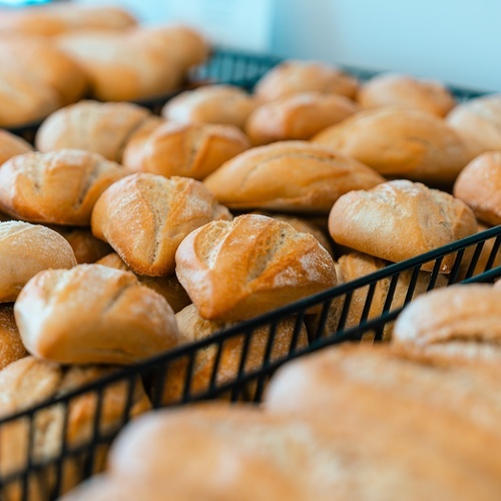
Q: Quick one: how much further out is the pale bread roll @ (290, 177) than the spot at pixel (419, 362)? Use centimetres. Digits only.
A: 23.3
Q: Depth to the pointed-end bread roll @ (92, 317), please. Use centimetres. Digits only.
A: 59.6
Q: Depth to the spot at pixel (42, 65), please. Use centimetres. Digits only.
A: 102.0
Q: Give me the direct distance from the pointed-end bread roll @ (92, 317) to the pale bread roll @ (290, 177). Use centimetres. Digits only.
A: 22.7
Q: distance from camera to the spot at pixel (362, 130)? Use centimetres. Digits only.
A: 84.7
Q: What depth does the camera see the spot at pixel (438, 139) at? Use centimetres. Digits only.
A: 83.6
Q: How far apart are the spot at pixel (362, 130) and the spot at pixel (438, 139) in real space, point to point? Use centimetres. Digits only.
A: 6.0
